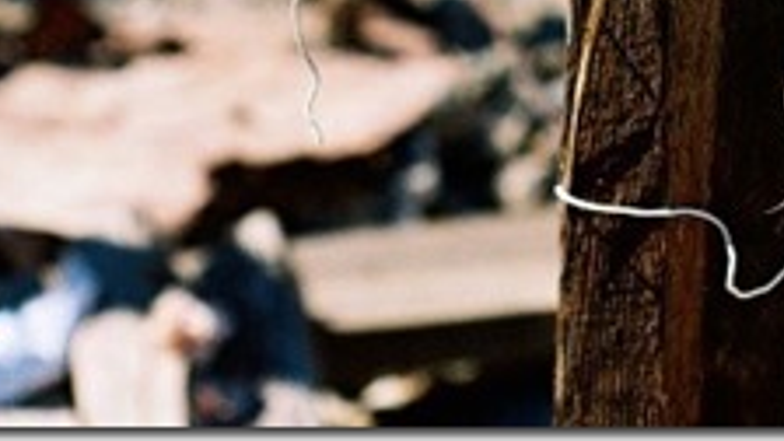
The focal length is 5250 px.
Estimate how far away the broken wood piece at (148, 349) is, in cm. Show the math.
Endpoints: (70, 340), (223, 339)
True size: about 9.4 cm
Size in pixels = sqrt((223 - 70)^2 + (340 - 339)^2) = 153 px
Depth = focal length * true size / size in pixels = 5250 * 9.4 / 153 = 322.5 cm
